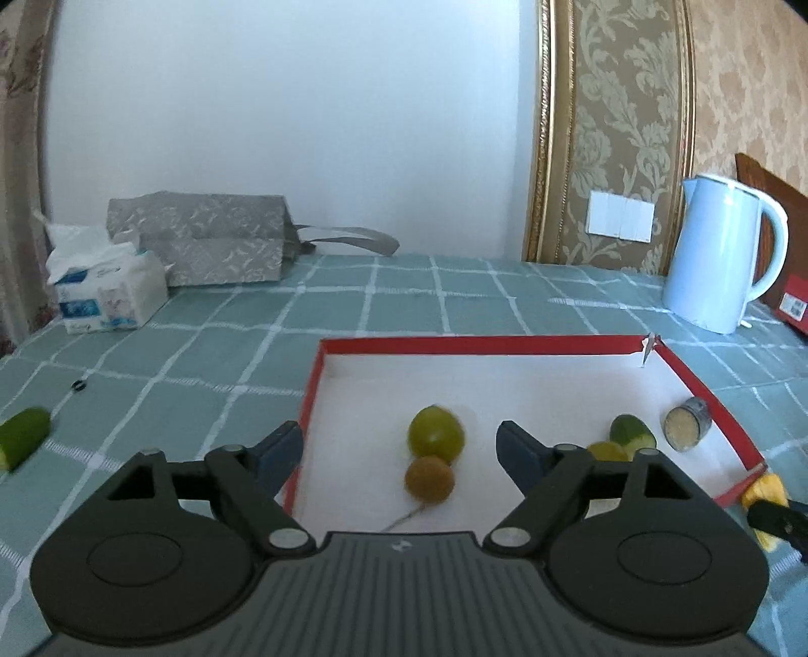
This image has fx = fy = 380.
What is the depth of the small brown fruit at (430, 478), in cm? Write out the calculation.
Real size ~ 2.6 cm
Opposite edges: (418, 501), (441, 459)
Size in pixels = sqrt((441 - 418)**2 + (501 - 459)**2) = 48 px
Distance = focal length * real size / size in pixels = 380 * 2.6 / 48 = 20.6 cm
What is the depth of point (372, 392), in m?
0.285
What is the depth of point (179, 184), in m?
0.687
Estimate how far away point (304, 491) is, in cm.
20.2
